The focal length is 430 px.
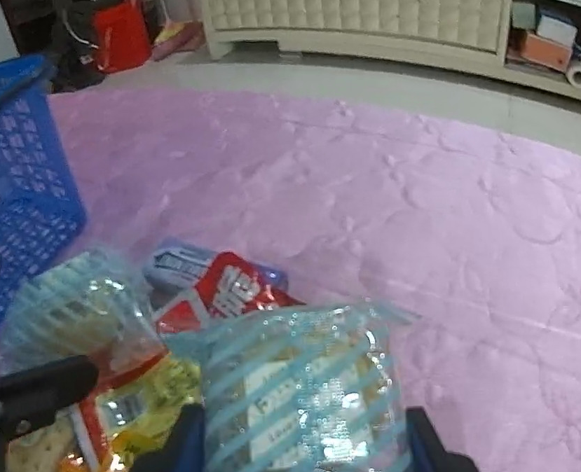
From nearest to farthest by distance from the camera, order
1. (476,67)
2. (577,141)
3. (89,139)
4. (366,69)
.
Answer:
(89,139) → (577,141) → (476,67) → (366,69)

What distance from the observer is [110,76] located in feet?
5.807

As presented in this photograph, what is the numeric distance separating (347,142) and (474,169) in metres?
0.096

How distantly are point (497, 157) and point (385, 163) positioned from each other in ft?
0.283

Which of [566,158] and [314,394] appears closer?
[314,394]

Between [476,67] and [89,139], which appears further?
[476,67]

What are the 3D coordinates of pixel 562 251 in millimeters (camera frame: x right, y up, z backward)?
(163, -3, -221)

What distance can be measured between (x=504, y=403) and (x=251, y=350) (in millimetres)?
127

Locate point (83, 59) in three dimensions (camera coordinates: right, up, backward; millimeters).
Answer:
(-917, 822, -1653)

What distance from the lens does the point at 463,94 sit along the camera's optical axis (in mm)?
1224

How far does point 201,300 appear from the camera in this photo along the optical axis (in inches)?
7.97

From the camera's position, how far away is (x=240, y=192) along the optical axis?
29.0 centimetres

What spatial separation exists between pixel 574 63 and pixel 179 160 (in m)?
1.341

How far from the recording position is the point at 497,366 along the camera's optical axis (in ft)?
0.581

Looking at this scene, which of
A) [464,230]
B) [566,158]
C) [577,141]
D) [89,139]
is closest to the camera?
[464,230]

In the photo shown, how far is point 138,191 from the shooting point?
308mm

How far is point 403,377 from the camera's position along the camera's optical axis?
0.181 meters

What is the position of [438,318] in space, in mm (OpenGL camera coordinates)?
(73, -40, -200)

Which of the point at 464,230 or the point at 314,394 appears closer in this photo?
the point at 314,394

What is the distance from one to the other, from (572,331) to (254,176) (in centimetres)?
22.5

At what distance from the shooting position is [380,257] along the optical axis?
23.4cm

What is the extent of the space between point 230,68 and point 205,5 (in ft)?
0.976

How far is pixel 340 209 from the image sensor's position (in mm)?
264
